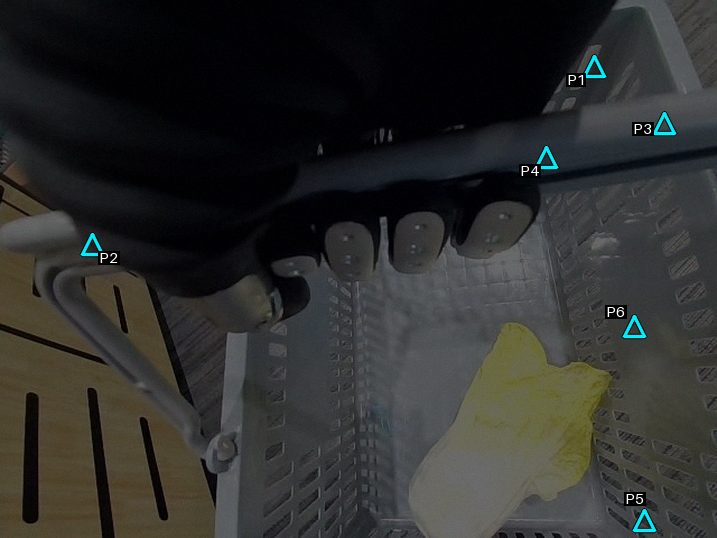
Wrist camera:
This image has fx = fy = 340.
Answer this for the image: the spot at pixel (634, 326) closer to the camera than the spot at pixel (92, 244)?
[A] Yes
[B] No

B

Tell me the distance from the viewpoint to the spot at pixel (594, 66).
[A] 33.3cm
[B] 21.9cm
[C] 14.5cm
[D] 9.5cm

B

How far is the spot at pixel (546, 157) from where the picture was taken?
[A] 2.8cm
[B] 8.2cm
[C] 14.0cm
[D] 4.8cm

B

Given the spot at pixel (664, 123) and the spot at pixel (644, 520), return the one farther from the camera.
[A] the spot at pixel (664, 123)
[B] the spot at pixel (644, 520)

B

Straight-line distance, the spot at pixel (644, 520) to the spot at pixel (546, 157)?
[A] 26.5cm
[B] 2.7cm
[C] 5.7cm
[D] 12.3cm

A

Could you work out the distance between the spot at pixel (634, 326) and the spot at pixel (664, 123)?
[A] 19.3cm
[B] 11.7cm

A

